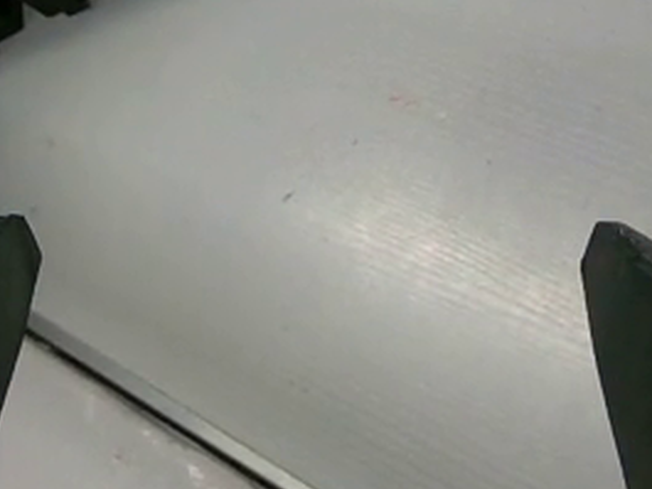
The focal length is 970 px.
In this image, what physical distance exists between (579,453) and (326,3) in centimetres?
24.9

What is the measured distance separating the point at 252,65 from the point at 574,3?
0.551 ft

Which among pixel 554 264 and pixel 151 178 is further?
pixel 151 178

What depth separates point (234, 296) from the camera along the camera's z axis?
463 mm

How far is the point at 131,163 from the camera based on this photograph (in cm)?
51.4

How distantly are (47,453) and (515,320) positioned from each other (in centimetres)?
23.6

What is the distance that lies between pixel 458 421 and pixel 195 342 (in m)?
0.135

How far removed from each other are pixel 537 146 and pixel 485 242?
0.047 metres

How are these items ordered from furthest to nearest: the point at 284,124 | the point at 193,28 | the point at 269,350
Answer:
1. the point at 193,28
2. the point at 284,124
3. the point at 269,350

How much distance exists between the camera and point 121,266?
1.637ft

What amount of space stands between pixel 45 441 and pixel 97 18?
0.784 ft

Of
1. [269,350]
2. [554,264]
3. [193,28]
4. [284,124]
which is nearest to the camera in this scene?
[554,264]

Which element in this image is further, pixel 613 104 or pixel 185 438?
pixel 185 438

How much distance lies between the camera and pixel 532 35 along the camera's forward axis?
427 mm

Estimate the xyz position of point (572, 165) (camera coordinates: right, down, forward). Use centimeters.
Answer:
(10.3, -3.3, 40.4)

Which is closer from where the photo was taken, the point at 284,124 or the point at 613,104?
the point at 613,104

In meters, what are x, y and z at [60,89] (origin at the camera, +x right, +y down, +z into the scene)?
(-0.154, -0.090, 0.555)

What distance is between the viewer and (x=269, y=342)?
44.8 cm

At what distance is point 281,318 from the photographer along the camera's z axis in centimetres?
44.8

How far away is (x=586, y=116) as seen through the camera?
1.333 ft

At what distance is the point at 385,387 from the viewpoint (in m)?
0.416

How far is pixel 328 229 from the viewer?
449mm

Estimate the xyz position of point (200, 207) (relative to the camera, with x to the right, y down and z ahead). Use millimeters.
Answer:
(-63, -19, 486)
